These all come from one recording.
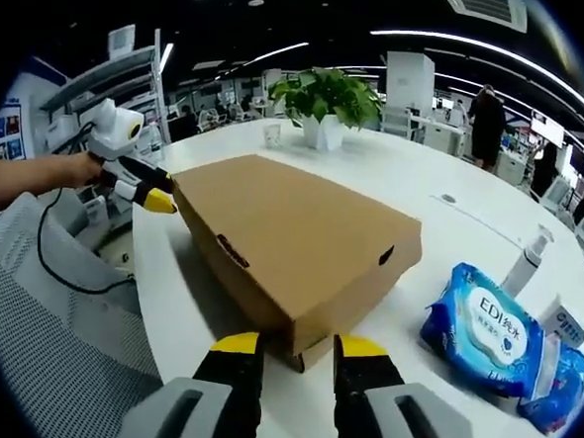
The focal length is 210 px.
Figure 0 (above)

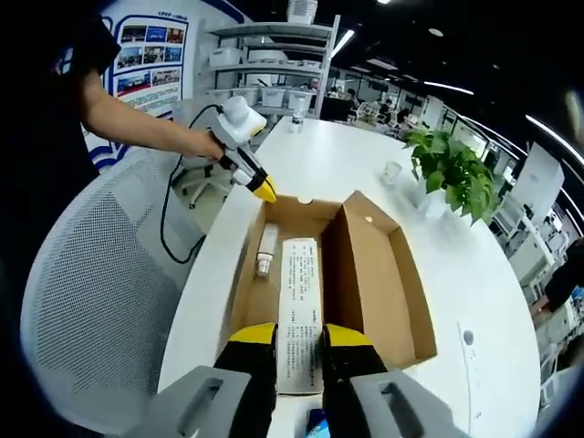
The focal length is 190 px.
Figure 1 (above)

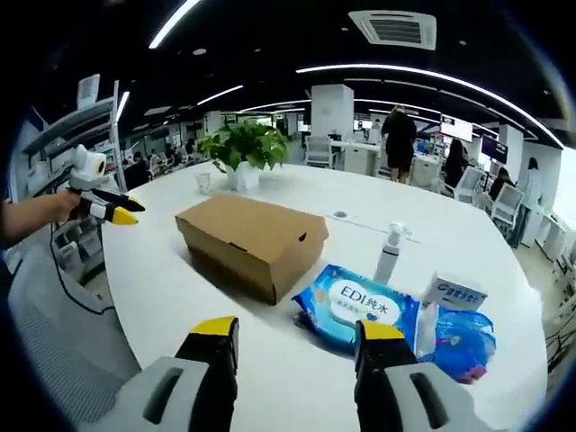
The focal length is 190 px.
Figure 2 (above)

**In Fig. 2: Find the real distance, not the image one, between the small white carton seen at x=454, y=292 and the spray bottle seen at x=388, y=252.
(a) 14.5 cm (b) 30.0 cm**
(a) 14.5 cm

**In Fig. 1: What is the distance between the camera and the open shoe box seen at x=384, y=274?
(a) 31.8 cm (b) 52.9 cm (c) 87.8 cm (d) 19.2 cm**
(a) 31.8 cm

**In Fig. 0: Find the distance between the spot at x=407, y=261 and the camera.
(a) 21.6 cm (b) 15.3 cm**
(b) 15.3 cm

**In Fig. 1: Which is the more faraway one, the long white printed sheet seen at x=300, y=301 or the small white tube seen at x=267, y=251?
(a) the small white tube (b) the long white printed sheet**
(a) the small white tube

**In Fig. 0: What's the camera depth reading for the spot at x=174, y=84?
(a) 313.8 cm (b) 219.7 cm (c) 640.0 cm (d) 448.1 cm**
(d) 448.1 cm

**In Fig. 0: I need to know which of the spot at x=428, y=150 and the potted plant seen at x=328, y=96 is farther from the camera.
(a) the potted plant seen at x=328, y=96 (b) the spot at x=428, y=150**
(b) the spot at x=428, y=150

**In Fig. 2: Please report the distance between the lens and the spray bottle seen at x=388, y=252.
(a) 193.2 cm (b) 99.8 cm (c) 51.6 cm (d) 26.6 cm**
(d) 26.6 cm

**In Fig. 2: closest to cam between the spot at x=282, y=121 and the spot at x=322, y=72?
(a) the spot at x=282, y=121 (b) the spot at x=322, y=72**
(b) the spot at x=322, y=72

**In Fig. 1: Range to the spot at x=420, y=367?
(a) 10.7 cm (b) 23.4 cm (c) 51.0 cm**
(b) 23.4 cm

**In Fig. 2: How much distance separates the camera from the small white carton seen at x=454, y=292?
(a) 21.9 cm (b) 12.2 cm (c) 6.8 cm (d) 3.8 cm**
(a) 21.9 cm

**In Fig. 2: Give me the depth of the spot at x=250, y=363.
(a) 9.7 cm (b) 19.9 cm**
(b) 19.9 cm

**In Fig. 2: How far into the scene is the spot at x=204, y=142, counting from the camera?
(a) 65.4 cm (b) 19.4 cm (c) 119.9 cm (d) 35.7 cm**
(a) 65.4 cm

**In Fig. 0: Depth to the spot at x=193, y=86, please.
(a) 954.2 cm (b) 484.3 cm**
(b) 484.3 cm

